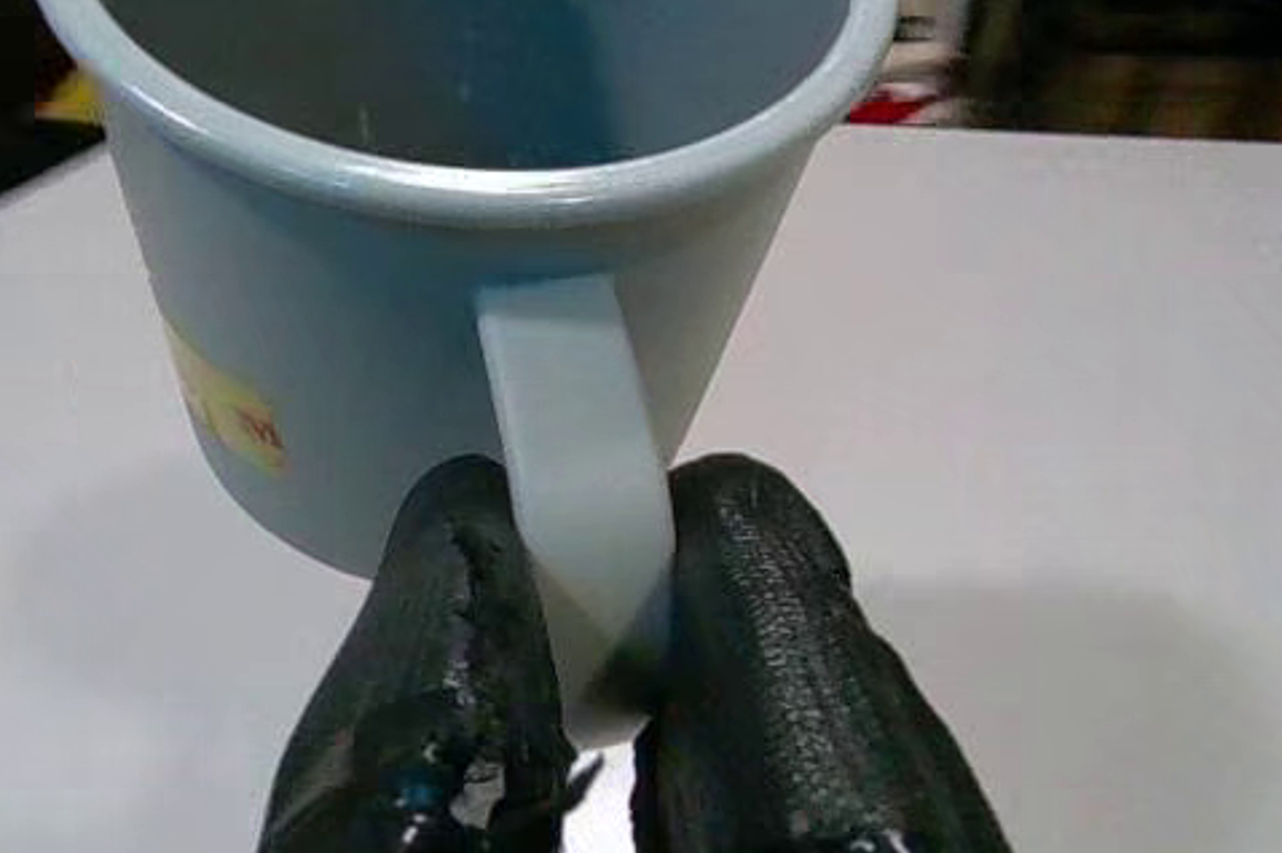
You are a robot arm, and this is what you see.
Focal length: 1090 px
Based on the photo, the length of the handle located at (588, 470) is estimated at 1.4 inches.
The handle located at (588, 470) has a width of 0.4 inches.
